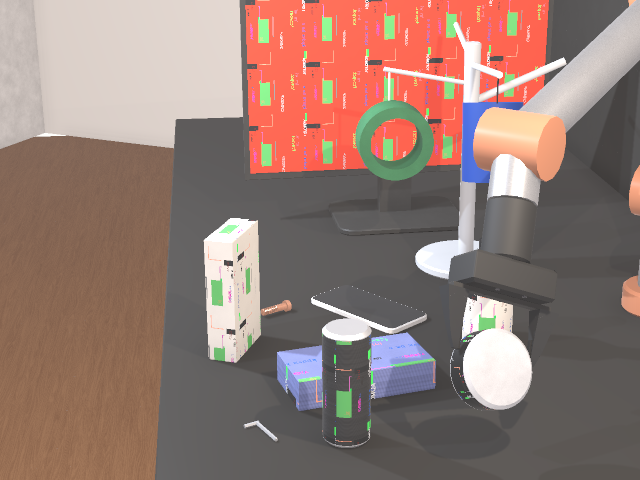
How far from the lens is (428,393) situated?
1.380 meters

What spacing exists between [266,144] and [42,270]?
91.05 inches

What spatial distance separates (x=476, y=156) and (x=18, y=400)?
2150mm

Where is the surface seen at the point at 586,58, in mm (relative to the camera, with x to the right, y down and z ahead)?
(307, -209, 1331)

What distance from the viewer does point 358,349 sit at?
1218 millimetres

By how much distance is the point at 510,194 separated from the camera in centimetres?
124.4

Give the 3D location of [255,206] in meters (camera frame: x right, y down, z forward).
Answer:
(-0.116, -0.060, 2.077)

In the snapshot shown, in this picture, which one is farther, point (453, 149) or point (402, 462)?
point (453, 149)

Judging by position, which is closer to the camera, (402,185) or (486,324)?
(486,324)

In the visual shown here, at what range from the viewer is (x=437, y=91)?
76.41 inches

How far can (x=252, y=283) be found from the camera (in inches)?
58.77

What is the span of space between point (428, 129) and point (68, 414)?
1718 millimetres

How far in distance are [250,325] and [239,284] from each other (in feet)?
0.255

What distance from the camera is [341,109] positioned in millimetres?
1929

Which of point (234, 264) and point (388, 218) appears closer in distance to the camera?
point (234, 264)

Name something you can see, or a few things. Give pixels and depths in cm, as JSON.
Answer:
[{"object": "phone", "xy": [369, 309], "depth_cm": 160.3}, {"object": "box", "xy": [388, 370], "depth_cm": 136.1}]

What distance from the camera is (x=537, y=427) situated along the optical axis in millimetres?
1300

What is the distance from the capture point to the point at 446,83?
1.938 metres
